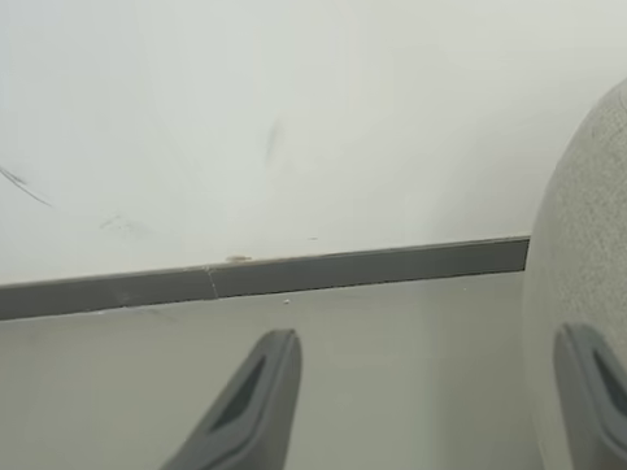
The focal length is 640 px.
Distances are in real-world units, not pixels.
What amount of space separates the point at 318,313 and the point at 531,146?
0.946ft

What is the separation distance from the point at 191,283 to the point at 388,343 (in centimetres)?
24.6

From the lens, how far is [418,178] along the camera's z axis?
0.674 meters

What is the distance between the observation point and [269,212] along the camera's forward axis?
708mm

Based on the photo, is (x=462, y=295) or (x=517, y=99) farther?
(x=462, y=295)

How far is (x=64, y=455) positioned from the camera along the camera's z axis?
0.621 m

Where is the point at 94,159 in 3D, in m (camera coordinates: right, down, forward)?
(-0.215, -0.072, 0.685)

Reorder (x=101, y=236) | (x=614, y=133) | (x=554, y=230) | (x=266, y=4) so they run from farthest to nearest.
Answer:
1. (x=101, y=236)
2. (x=266, y=4)
3. (x=554, y=230)
4. (x=614, y=133)

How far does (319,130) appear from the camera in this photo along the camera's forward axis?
0.649 m

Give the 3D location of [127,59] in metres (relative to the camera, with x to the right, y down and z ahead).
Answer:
(-0.163, -0.154, 0.623)

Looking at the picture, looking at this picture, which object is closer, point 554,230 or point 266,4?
point 554,230

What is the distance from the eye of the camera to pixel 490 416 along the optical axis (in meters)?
0.566

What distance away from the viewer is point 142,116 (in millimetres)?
654

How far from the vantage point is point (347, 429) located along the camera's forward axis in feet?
1.915

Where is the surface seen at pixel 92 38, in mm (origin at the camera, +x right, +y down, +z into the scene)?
(-190, -169, 614)

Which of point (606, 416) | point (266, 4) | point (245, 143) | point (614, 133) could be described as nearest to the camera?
point (606, 416)

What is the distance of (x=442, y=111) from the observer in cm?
62.9

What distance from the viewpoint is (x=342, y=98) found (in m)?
0.630

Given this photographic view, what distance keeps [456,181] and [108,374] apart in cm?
42.0

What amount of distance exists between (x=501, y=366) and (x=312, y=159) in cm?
28.2

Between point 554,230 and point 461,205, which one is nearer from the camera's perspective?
point 554,230

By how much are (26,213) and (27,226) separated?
0.017 meters

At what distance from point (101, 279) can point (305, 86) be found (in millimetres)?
335
